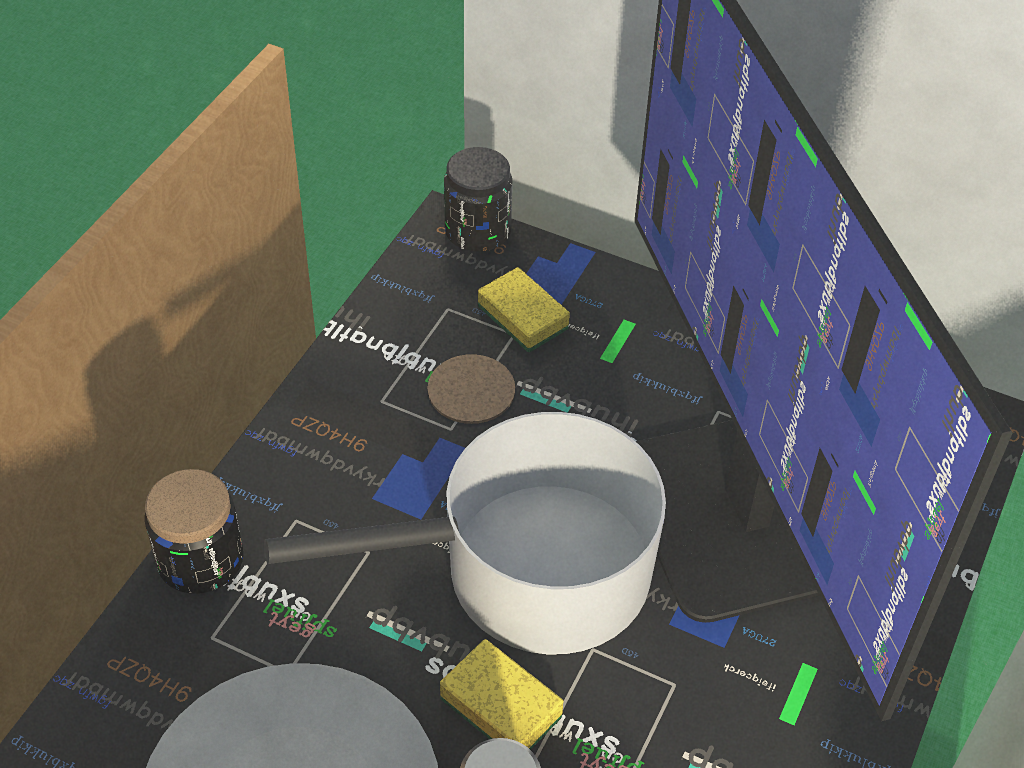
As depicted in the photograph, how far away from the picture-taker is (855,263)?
113.1cm

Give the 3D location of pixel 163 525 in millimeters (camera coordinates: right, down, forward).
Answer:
(-316, 128, 1408)

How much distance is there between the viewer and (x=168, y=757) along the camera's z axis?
4.421 feet

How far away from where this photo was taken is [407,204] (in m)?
3.10

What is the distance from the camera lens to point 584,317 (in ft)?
5.64

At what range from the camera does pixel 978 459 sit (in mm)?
1012

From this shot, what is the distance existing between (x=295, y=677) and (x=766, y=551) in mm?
467

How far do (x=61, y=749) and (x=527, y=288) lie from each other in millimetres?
684

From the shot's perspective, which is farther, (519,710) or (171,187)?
(171,187)

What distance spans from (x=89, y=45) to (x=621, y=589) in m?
2.45

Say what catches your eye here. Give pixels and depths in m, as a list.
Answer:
- jar [193,531]: 1.404 m
- monitor [800,365]: 1.272 m

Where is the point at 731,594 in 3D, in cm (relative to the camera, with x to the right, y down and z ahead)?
(20.9, 20.0, 147.6)

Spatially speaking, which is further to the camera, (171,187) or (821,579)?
(171,187)

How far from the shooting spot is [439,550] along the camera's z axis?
1.51m

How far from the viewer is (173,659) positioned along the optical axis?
1.43 m

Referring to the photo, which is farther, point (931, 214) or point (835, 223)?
point (931, 214)

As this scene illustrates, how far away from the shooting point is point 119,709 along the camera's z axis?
139.6 cm

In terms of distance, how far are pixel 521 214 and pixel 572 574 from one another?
616 millimetres
